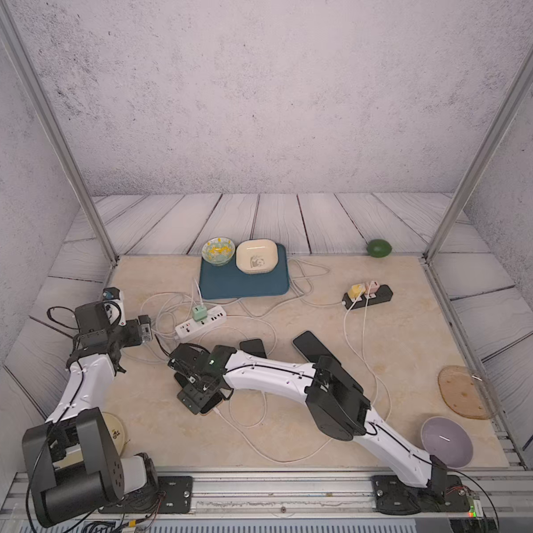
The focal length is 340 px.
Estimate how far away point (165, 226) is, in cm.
117.5
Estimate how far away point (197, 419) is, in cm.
86.4
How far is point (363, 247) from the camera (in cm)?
124.2
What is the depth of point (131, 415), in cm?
86.9
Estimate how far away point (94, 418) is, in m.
0.434
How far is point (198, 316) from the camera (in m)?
0.996
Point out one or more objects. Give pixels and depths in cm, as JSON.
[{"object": "yellow charger plug", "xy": [355, 291], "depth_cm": 103.4}, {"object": "black power strip", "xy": [382, 294], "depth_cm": 108.7}, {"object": "cream square dish", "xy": [257, 256], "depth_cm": 119.4}, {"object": "small patterned bowl", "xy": [217, 251], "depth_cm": 121.2}, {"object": "green round fruit", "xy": [377, 248], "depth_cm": 120.3}, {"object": "dark blue mat", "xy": [225, 280], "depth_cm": 114.3}]
